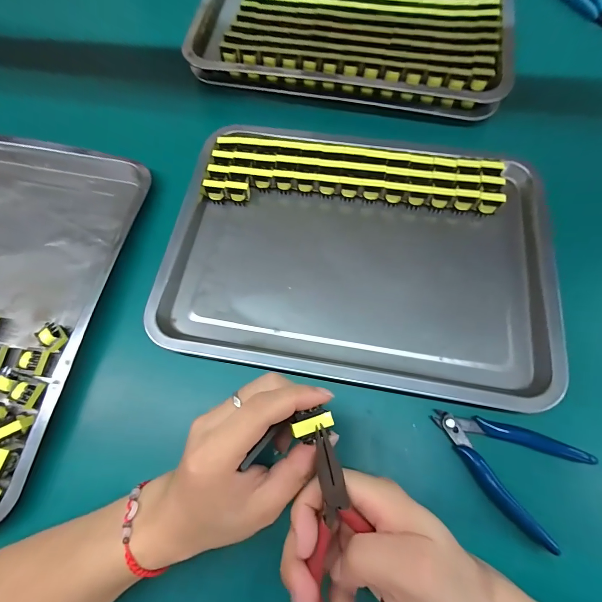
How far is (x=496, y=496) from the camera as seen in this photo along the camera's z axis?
265mm

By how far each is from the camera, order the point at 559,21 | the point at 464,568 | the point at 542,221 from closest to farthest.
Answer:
1. the point at 464,568
2. the point at 542,221
3. the point at 559,21

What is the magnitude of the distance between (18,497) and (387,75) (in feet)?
1.814

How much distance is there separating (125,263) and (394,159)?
0.315m

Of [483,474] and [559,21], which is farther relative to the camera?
[559,21]

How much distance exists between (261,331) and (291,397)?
14.0 cm

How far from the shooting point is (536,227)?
0.348 meters

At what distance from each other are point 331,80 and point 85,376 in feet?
1.420

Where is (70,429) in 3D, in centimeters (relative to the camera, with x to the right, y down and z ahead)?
(-20.5, 11.4, 28.9)

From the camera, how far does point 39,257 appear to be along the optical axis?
1.190 ft

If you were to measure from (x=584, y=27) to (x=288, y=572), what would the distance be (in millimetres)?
748

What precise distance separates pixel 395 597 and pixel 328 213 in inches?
13.02

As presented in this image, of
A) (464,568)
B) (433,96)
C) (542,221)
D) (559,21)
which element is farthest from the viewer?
(559,21)

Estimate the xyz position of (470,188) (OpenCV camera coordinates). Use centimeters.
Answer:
(18.0, -12.0, 35.9)

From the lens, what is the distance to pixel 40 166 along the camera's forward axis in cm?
40.4

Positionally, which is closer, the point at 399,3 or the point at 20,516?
the point at 20,516

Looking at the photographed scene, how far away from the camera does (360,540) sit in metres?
0.186

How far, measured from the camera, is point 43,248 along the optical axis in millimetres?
365

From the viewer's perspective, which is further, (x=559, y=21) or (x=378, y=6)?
(x=559, y=21)

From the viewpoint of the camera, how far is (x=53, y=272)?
1.166 feet

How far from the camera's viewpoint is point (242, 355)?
315 mm

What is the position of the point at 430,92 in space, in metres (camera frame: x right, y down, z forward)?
(0.155, -0.250, 0.404)

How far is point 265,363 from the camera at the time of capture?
1.028ft
